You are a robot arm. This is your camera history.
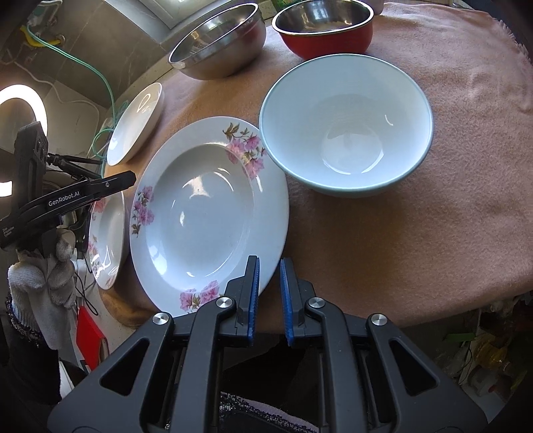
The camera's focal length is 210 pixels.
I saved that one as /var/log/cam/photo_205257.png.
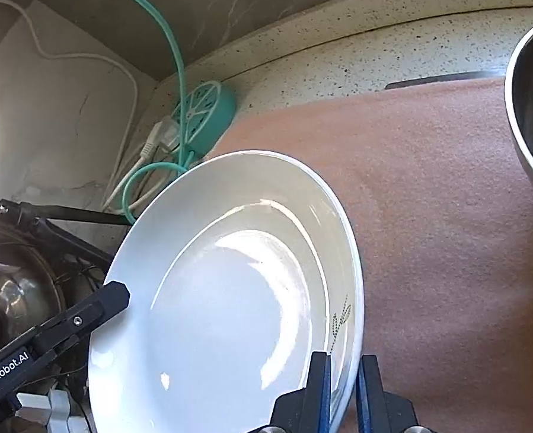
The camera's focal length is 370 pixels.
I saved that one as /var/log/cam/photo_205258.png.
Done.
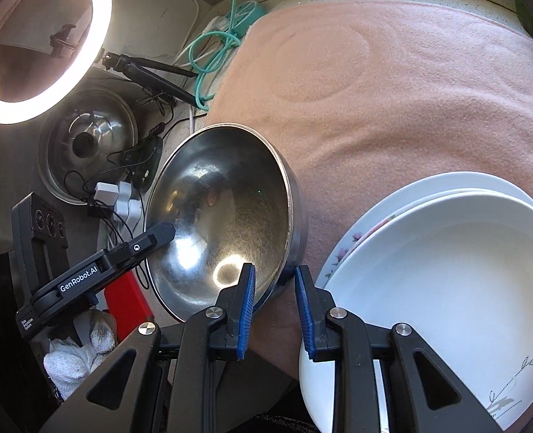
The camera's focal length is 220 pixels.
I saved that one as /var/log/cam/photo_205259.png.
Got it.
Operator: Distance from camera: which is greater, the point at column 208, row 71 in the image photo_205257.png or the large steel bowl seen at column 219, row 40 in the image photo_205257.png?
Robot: the point at column 208, row 71 in the image photo_205257.png
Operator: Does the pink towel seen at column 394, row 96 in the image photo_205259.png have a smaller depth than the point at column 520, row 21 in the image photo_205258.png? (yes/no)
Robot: yes
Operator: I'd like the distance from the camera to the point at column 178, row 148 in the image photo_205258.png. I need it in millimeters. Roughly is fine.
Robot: 442 millimetres
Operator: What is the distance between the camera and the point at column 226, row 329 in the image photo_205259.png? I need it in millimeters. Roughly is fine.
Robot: 75 millimetres
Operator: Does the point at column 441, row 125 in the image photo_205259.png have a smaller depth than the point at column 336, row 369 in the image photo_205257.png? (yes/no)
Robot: no
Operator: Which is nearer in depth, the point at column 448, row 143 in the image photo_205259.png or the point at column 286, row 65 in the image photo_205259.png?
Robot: the point at column 448, row 143 in the image photo_205259.png
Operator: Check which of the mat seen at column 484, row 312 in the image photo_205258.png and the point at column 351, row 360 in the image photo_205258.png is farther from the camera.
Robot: the mat seen at column 484, row 312 in the image photo_205258.png
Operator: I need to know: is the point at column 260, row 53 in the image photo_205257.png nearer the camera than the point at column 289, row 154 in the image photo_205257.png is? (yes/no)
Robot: no
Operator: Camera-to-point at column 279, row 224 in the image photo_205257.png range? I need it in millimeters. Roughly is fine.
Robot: 138 millimetres
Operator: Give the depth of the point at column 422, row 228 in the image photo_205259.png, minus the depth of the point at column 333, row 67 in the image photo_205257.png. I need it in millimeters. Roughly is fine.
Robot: -26 millimetres
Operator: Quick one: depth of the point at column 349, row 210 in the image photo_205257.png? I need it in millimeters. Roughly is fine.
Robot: 144 millimetres
